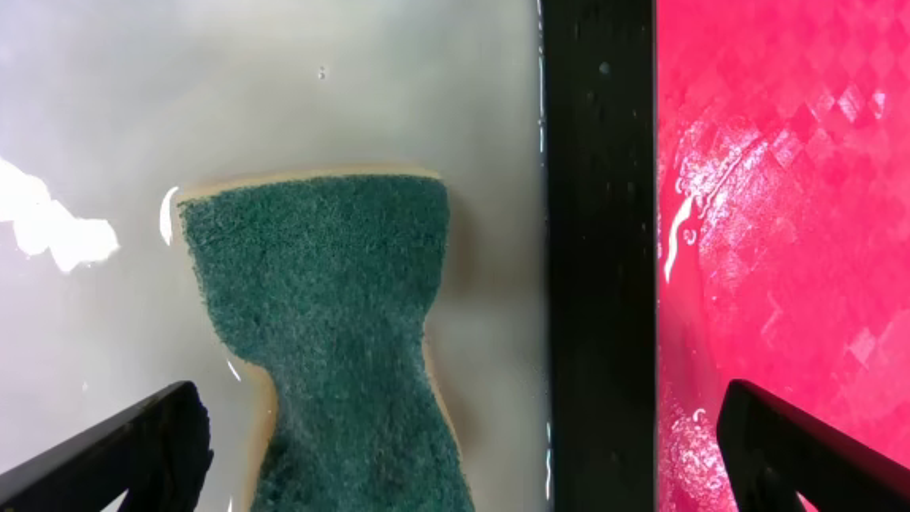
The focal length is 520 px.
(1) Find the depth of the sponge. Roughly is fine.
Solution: Around 11 cm.
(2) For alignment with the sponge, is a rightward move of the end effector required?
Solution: No
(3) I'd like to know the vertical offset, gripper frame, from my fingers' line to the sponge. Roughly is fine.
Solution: Offset is 2 cm up.
